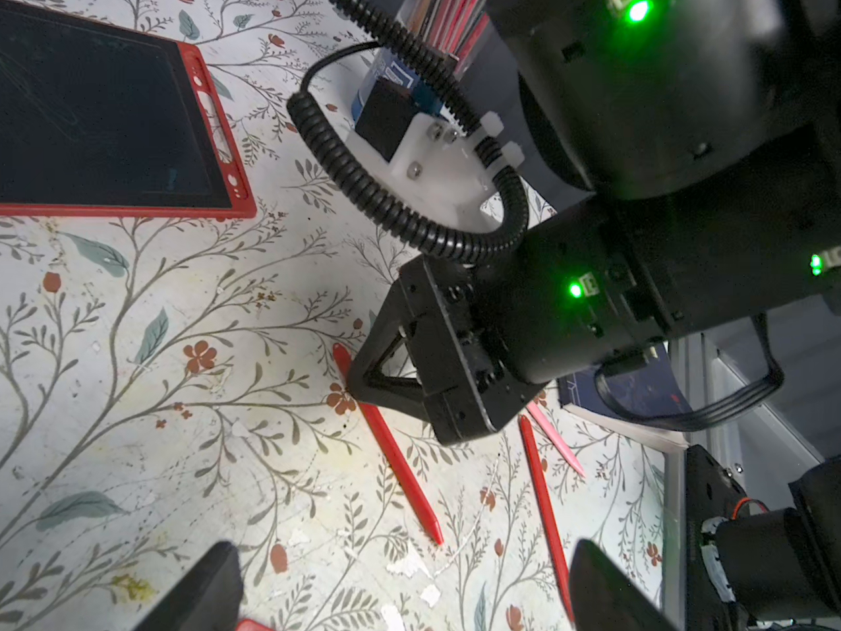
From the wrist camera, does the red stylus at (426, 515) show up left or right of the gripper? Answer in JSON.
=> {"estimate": "right"}
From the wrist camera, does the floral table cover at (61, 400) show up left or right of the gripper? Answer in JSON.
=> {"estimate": "left"}
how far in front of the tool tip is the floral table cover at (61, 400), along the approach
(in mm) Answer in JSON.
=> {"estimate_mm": 80}
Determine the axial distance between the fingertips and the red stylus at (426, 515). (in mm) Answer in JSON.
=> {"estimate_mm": 101}
